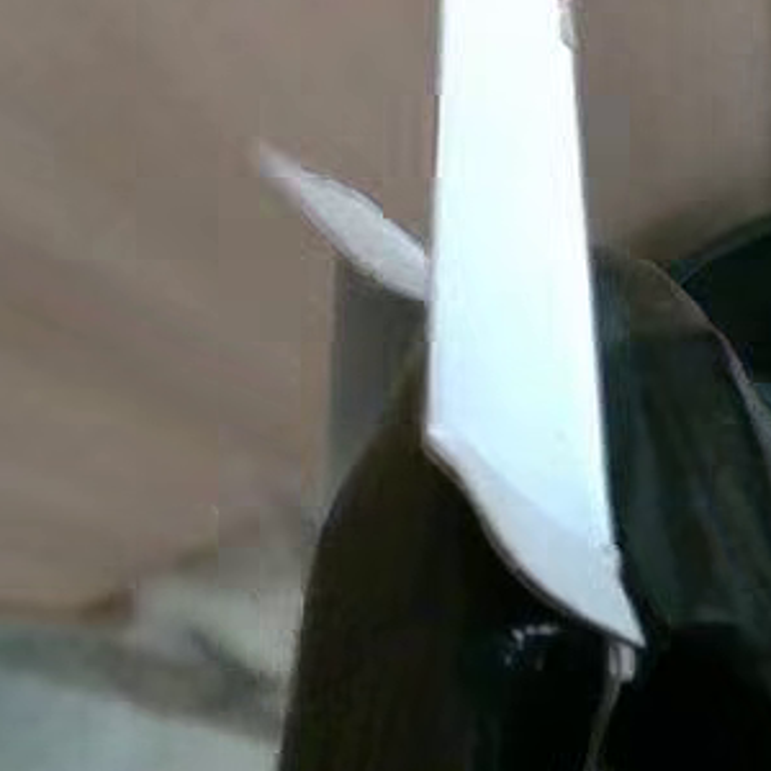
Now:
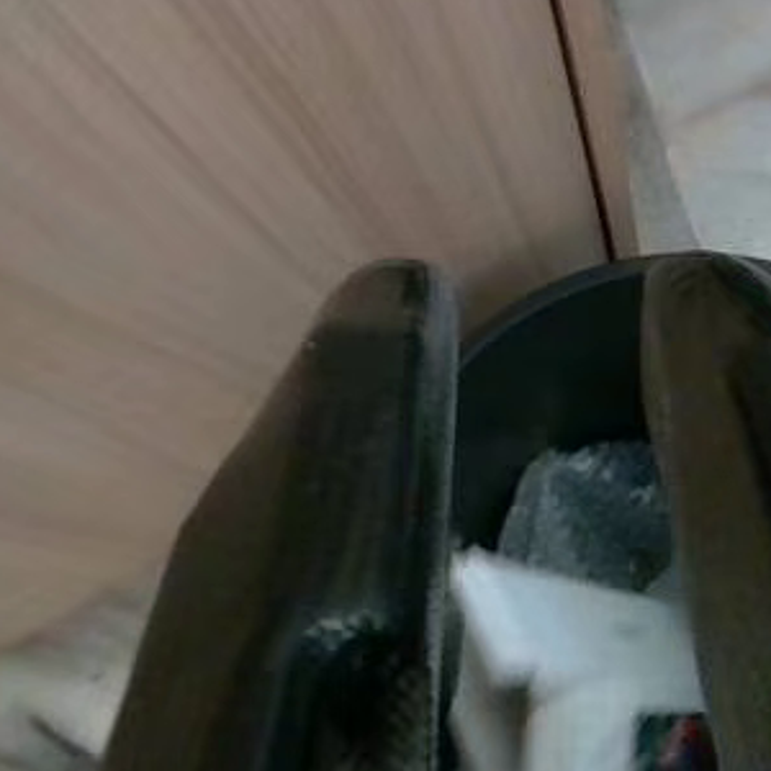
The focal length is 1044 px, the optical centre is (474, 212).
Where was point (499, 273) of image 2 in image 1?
[687, 211]
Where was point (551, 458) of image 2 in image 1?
hidden
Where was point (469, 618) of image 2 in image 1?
hidden
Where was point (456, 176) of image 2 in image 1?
[670, 99]
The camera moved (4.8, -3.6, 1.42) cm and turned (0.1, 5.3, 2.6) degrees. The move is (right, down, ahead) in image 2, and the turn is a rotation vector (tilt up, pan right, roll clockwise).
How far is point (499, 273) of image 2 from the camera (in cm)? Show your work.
Same point in image 1: (687, 211)
Lens distortion: small
Corrected for the turn = (687, 211) rotated by (-0.1, -5.3, -2.6) degrees = (588, 205)
Parallax in x = 588 - 499 = 89 px
Pixels from centre = 588 - 474 = 114 px
Depth = (focal length * move right - pixels from centre * move ahead) / parallax = (1044 * 4.8 - 114 * 1.42) / 89 = (5011.2 - 161.88) / 89 = 4849.32 / 89 = 54.5 cm
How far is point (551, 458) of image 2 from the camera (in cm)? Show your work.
Same point in image 1: hidden, so can't triangulate
Depth by eye: about 58.1 cm
